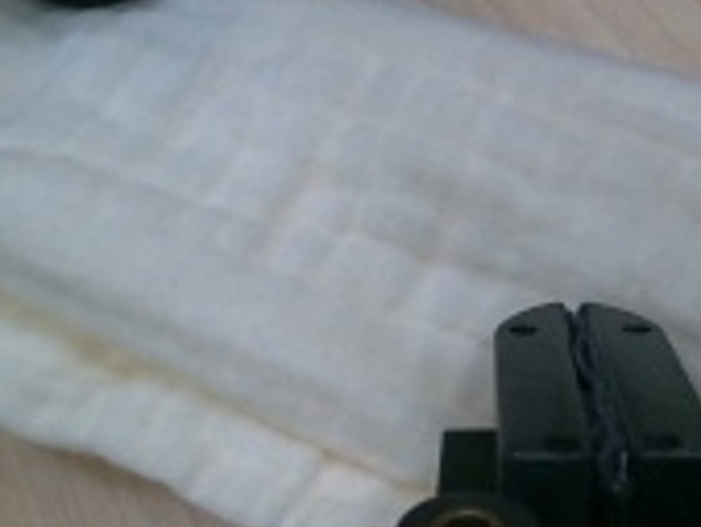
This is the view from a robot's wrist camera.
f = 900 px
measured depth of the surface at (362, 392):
10.7 cm
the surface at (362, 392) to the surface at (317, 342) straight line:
1.1 cm
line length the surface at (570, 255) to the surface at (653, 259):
2.1 cm
